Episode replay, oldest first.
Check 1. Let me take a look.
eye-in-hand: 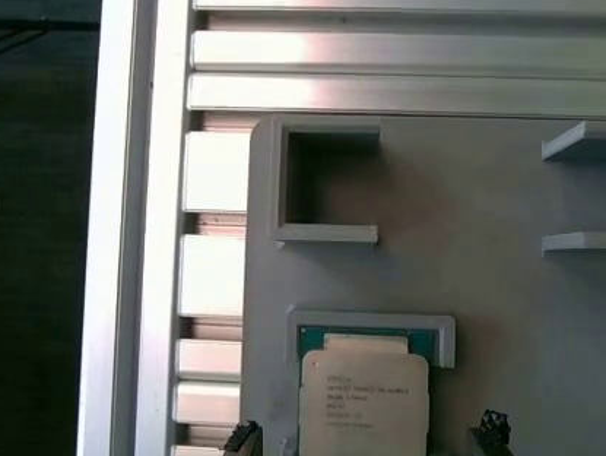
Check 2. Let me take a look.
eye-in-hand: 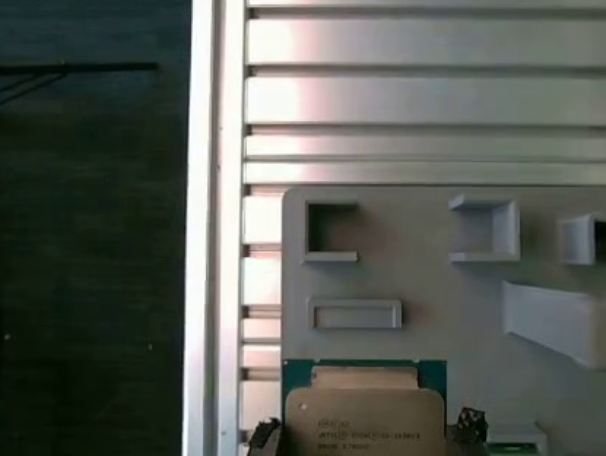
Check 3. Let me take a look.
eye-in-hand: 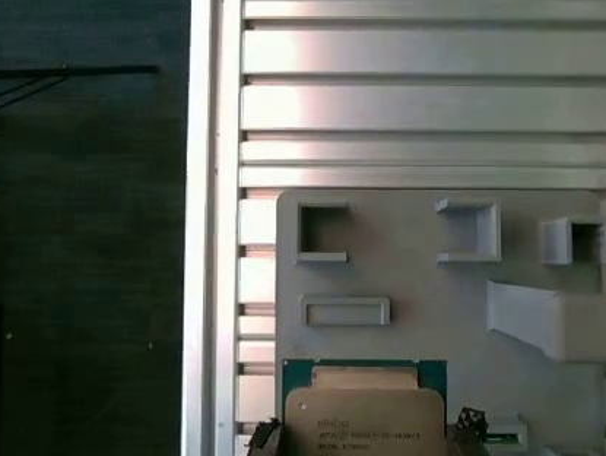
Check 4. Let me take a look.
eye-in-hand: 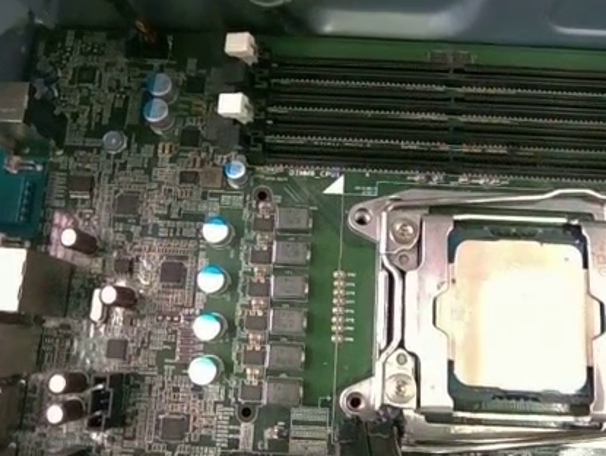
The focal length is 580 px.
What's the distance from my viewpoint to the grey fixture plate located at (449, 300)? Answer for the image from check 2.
The depth is 36.4 centimetres.
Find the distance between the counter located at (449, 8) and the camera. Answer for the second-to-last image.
It's roughly 39.8 centimetres from the lens.
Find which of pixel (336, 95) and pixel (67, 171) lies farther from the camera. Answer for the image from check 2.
Pixel (67, 171) is more distant.
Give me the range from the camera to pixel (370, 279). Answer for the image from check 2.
That's 36.8 centimetres.
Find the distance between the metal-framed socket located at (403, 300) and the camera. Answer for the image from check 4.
The camera is 17.4 centimetres from the metal-framed socket located at (403, 300).
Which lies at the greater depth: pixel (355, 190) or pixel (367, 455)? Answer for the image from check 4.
Pixel (355, 190), it's more distant.
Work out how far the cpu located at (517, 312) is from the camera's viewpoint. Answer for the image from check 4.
Approximately 16.8 centimetres.
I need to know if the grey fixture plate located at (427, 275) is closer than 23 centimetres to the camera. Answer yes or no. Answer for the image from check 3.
No.
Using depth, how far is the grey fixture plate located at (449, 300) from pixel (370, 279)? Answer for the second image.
Roughly 5.2 centimetres in a straight line.
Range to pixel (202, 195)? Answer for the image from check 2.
Approximately 38.4 centimetres.
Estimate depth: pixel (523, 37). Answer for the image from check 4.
It's roughly 19.1 centimetres from the lens.
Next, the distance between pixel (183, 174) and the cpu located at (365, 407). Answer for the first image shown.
Roughly 11.0 centimetres.
